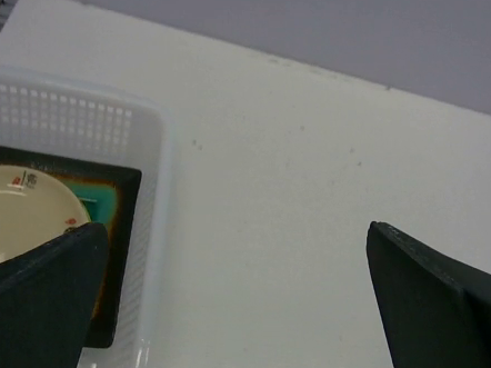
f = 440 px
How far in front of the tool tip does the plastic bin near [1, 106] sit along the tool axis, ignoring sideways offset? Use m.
Around 0.281 m forward.
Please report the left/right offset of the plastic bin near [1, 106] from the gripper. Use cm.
Roughly 26.8 cm left for the plastic bin near [1, 106].
